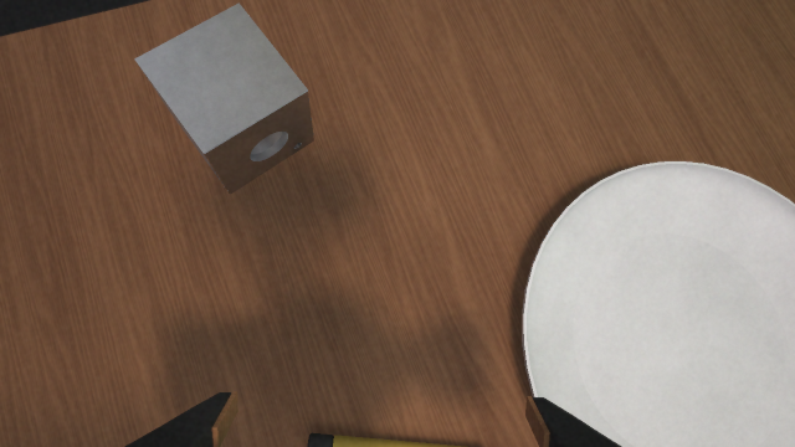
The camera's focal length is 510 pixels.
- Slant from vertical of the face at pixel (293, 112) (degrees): 0°
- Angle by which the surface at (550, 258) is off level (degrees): 31°
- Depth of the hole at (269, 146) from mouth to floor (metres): 0.005 meters
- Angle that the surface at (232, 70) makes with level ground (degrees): 0°
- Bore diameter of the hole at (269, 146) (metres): 0.026 meters
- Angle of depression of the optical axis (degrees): 73°
